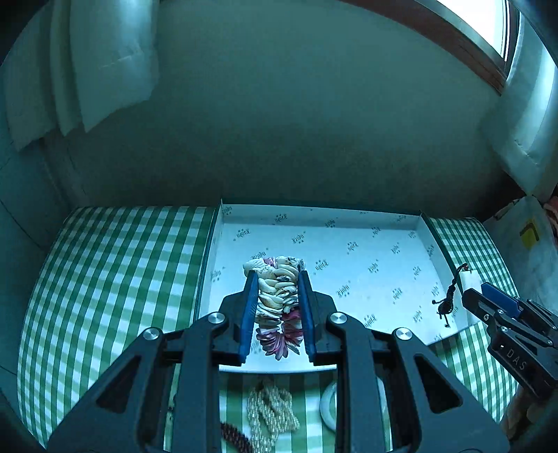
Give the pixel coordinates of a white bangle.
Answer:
(326, 403)

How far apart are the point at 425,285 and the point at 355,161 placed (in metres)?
0.303

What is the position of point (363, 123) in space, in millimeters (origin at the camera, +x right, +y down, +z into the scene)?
(172, -208, 374)

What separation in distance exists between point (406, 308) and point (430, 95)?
1.373 ft

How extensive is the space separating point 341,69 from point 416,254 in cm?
33.7

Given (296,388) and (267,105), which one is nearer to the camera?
(296,388)

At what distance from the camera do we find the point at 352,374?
48 mm

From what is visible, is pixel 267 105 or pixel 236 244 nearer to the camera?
pixel 236 244

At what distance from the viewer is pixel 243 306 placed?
87 mm

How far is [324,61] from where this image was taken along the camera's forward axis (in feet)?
0.925

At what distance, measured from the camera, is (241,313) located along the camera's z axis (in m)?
0.082

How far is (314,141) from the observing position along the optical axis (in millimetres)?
408

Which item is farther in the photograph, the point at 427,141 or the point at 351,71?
the point at 427,141

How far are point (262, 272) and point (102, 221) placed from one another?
317 millimetres

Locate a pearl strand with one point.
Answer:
(272,411)

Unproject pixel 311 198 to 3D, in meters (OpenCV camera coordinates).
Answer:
(0.083, -0.068, 0.516)

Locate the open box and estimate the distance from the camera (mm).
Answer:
(349, 251), 279 mm

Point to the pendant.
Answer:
[467, 281]

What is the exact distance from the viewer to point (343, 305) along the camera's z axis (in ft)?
0.734

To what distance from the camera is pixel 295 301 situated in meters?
0.119

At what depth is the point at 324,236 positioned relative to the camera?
0.294m
